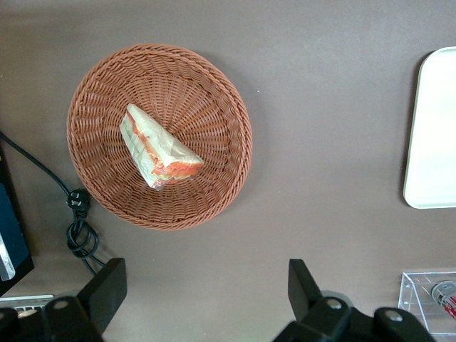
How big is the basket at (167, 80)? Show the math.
Physical size ≈ 28.9 cm
Edge pixels: (92, 68), (228, 204)
Apparent size = √((228 − 92)² + (204 − 68)²) = 192 px
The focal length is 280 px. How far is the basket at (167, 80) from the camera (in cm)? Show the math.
Depth = focal length × physical size ÷ apparent size = 280 × 28.9 ÷ 192 = 42.1 cm
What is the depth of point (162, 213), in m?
0.484
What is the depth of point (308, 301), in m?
0.113
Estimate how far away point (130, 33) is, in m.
0.433
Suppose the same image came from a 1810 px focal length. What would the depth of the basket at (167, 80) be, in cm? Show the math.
Depth = focal length × physical size ÷ apparent size = 1810 × 28.9 ÷ 192 = 272.4 cm
